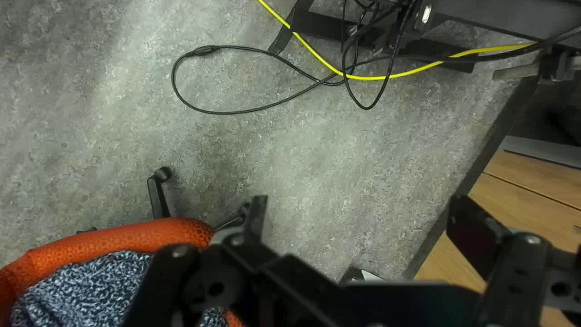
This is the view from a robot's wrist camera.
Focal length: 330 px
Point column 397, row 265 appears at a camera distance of 51.9 inches.
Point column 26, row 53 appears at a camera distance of 48.2 inches.
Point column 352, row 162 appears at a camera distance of 49.4 inches.
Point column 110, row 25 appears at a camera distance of 47.3 inches.
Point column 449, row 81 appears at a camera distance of 46.6 inches.
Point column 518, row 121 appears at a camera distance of 41.8 inches.
